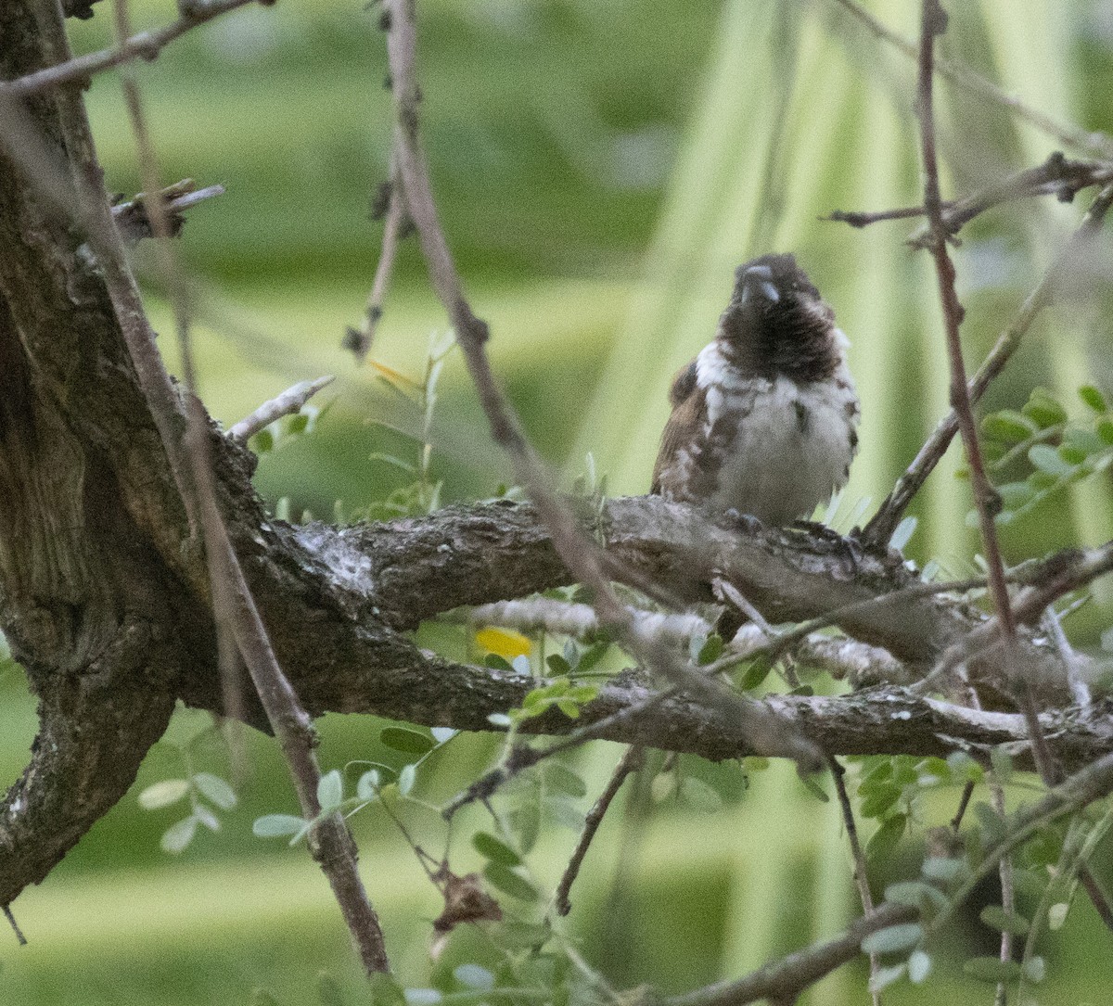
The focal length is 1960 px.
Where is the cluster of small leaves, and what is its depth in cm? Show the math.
Location: (365, 787)
Edge pixels: (256, 835), (456, 732)
Apparent size = √((456 − 256)² + (835 − 732)²) = 225 px
Actual size ≈ 5.8 cm
Distance = focal length × actual size / apparent size = 1960 × 5.8 / 225 = 50.5 cm
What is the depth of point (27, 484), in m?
0.52
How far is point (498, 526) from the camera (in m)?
0.58
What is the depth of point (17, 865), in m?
0.56
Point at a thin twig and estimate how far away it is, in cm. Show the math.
Location: (382, 272)
Edge pixels: (360, 361), (393, 167)
Apparent size = √((393 − 360)² + (361 − 167)²) = 197 px
Actual size ≈ 4.4 cm
Distance = focal length × actual size / apparent size = 1960 × 4.4 / 197 = 43.8 cm
